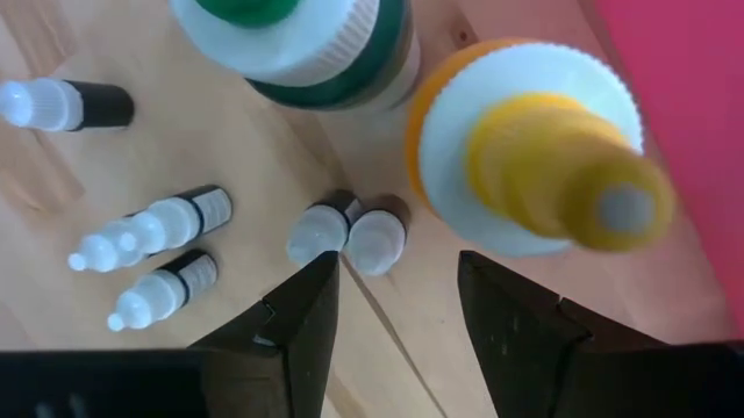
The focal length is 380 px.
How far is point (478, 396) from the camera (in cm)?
16.1
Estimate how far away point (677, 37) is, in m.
0.119
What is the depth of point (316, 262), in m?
0.095
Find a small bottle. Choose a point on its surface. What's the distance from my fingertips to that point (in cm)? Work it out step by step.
Where the fingertips would meet: at (406, 273), depth ≈ 10.9 cm
Small bottle: at (169, 286), depth ≈ 14.0 cm
Ahead = object depth − fingertip depth = 14.0 − 10.9 = 3.1 cm
Right of the fingertips ≈ -8.6 cm
Down from the fingertips ≈ 1.1 cm
Straight-line distance = √(ahead² + right² + down²) = √(3.1² + (-8.6)² + 1.1²) = 9.2 cm
